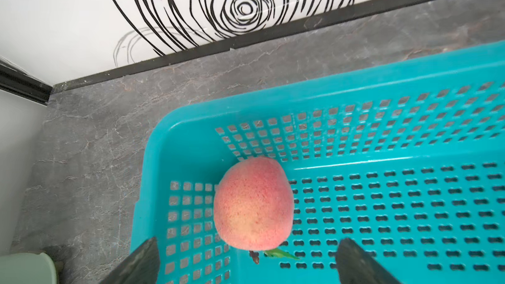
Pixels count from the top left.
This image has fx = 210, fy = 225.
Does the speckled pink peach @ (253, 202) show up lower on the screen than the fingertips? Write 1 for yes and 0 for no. 0
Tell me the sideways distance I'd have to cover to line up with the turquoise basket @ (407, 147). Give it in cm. Right: 14.4 centimetres
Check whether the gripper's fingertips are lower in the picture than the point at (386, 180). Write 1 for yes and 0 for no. 1
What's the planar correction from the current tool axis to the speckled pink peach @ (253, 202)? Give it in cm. Right: 0.5 centimetres / down: 2.5 centimetres
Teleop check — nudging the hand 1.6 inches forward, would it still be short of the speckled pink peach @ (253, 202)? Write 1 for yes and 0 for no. 1
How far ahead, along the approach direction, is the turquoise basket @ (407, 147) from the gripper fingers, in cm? 9.8 centimetres
